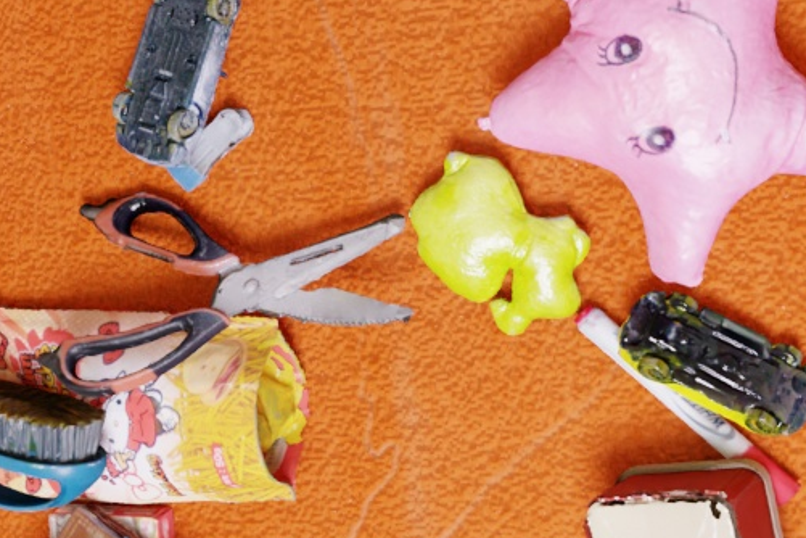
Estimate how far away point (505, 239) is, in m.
0.79
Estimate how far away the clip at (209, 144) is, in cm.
85.4
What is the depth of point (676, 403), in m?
0.78
